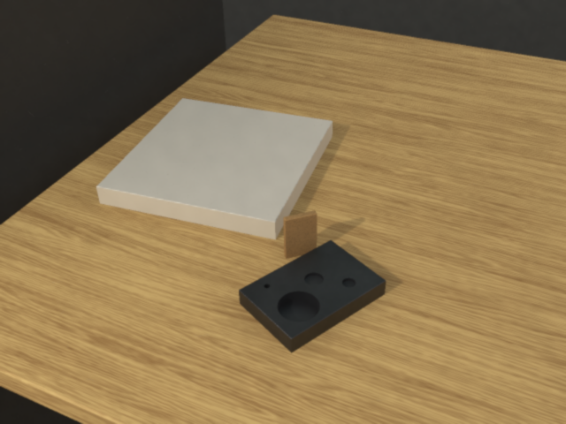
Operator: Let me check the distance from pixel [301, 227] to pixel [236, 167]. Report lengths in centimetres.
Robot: 16.1
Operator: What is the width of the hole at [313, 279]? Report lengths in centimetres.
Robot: 2.0
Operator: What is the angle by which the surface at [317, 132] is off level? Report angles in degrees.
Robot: 0
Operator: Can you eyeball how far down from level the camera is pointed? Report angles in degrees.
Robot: 37
